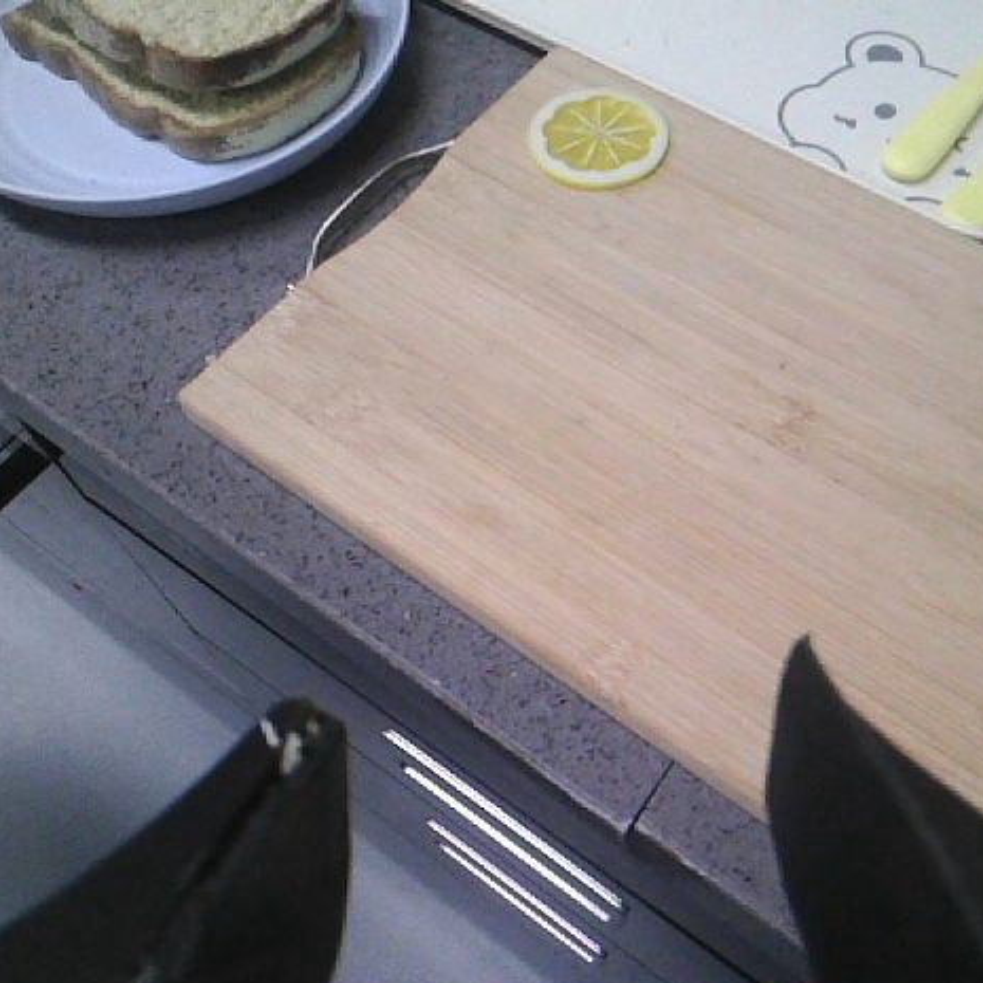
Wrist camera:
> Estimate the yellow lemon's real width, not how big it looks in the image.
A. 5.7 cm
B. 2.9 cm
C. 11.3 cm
A.
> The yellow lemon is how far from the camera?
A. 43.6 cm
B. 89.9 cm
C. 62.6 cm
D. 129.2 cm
A.
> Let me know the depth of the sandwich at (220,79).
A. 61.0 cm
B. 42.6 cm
B.
